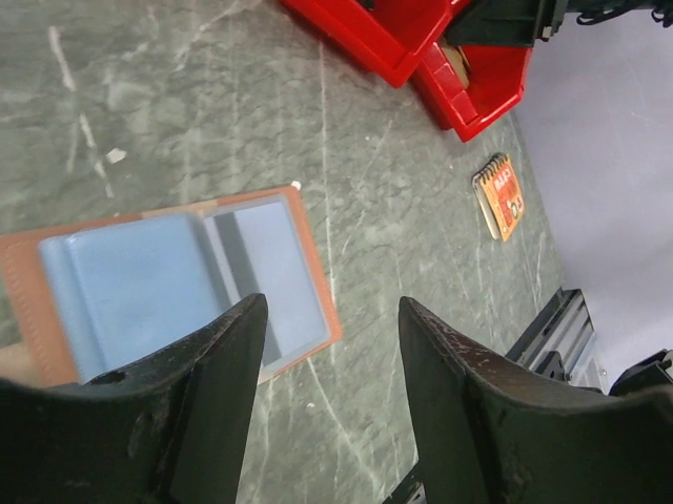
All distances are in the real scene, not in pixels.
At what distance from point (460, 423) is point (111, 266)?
0.158 meters

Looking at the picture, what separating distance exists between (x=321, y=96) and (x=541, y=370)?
400 millimetres

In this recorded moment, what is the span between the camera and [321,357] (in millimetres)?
264

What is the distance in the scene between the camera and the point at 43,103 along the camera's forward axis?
7.10 inches

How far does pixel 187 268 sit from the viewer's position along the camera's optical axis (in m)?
0.199

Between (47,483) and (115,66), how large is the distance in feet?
0.709

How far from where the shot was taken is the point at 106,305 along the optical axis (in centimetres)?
17.3

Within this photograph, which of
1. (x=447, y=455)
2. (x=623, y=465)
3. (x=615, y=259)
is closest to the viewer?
(x=623, y=465)

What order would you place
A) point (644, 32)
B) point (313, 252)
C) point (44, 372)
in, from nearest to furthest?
point (44, 372), point (313, 252), point (644, 32)

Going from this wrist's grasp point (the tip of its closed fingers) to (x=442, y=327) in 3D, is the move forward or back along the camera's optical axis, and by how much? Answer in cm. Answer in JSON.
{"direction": "back", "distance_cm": 3.8}

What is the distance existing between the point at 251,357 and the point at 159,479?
0.061 metres

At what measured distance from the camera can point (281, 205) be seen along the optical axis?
0.250 meters

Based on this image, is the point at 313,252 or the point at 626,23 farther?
the point at 626,23

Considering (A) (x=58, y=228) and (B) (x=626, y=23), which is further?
(B) (x=626, y=23)

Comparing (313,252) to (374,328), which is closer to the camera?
(313,252)

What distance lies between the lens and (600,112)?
0.583 metres

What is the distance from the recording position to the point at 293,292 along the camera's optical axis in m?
0.245

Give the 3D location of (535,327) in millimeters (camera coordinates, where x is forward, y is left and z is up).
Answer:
(518, -254, -92)

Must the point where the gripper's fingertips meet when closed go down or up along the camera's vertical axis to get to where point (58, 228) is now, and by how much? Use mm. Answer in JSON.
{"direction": "up", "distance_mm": 30}

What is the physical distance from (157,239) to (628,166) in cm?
64.5

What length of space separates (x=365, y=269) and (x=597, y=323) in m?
0.554

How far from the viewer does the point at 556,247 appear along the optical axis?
671mm

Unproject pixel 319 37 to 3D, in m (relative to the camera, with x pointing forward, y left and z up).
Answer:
(0.323, 0.013, 0.172)

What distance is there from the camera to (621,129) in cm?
57.3

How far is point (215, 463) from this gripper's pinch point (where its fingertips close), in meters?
0.070

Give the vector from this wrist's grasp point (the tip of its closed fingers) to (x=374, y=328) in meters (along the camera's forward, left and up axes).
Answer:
(0.155, -0.028, -0.035)

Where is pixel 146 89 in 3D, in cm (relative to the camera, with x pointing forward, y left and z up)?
(21.5, 9.9, 8.7)
